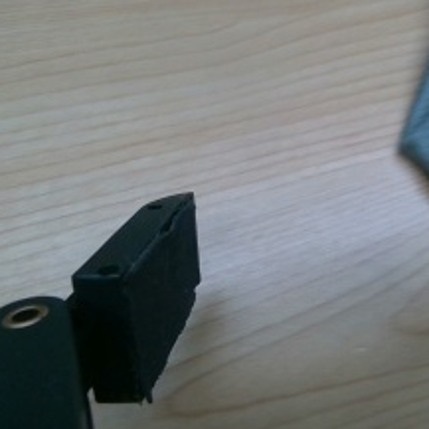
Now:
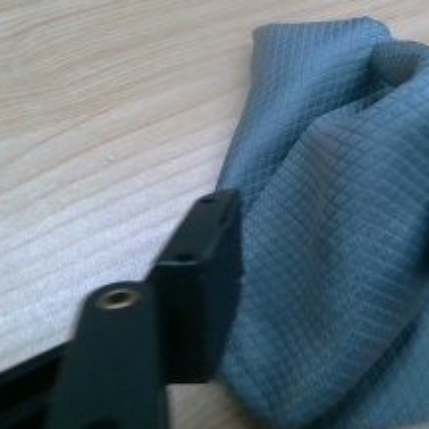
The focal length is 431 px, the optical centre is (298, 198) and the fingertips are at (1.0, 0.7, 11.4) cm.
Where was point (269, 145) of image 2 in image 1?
out of view
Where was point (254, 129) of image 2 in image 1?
out of view
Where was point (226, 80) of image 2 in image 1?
[419, 1]
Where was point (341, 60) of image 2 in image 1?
out of view
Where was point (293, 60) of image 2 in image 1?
out of view
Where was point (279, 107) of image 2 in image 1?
out of view
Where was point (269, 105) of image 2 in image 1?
out of view
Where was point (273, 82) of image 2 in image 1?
out of view
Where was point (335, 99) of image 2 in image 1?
out of view
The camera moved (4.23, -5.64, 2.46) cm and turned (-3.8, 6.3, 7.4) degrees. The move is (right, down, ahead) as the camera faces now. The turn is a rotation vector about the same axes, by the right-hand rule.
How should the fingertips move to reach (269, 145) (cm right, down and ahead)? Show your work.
In image 1: out of view, so can't triangulate
Estimated depth ≈ 11.7 cm
Right of the camera = (x − centre x) × depth / focal length = (269 − 298) × 11.7 / 431 = -0.8 cm
Down from the camera = (y − centre y) × depth / focal length = (145 − 198) × 11.7 / 431 = -1.4 cm
From the fingertips = (right, down, depth) − fingertips = (-0.8, -1.4, 11.7) − (1.0, 0.7, 11.4) = (-1.8, -2.1, 0.3) cm
Between the fingers? no
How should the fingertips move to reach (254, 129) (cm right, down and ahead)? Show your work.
In image 1: out of view, so can't triangulate
Estimated depth ≈ 12.0 cm
Right of the camera = (x − centre x) × depth / focal length = (254 − 298) × 12.0 / 431 = -1.2 cm
Down from the camera = (y − centre y) × depth / focal length = (129 − 198) × 12.0 / 431 = -1.9 cm
From the fingertips = (right, down, depth) − fingertips = (-1.2, -1.9, 12.0) − (1.0, 0.7, 11.4) = (-2.2, -2.6, 0.6) cm
Between the fingers? no
